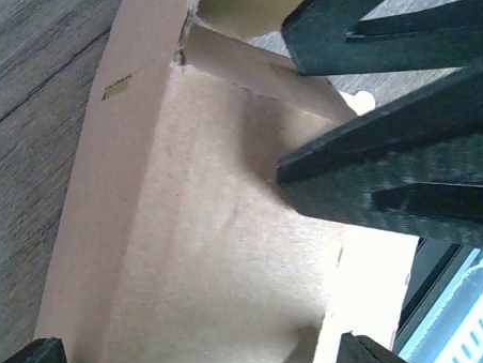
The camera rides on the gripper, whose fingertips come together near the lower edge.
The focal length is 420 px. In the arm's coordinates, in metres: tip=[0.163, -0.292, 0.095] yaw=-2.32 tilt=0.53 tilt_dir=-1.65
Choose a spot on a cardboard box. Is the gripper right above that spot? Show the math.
Cardboard box: pixel (199, 303)
Going straight down, the gripper lands at: (202, 361)
Offset right in the image ≈ -0.004 m
Offset up in the image ≈ 0.017 m
Image right, in the arm's axes = (cos(yaw), sin(yaw)) = (cos(-2.32), sin(-2.32)) = (-0.681, -0.732)
Image up, in the arm's axes = (-sin(yaw), cos(yaw)) = (0.732, -0.681)
Move = offset right × image right + offset up × image up = -0.004 × (-0.681, -0.732) + 0.017 × (0.732, -0.681) = (0.015, -0.009) m
Goal = tip + move = (0.163, -0.292) + (0.015, -0.009) = (0.178, -0.301) m
Distance to move = √(0.015² + (-0.009)²) = 0.017 m
Lined up (within 0.02 m)? 0.017 < 0.02, so yes
